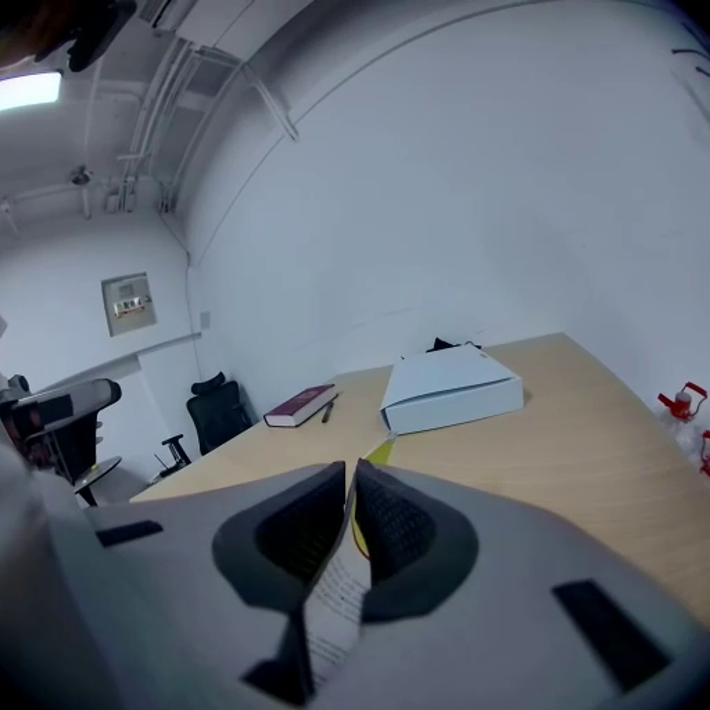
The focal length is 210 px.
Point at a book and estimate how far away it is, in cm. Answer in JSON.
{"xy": [309, 400], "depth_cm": 65.6}
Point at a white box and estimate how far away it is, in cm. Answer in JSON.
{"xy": [455, 386], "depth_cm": 32.6}
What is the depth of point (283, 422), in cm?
60.4
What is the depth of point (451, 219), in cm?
59.5
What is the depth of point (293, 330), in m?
1.189
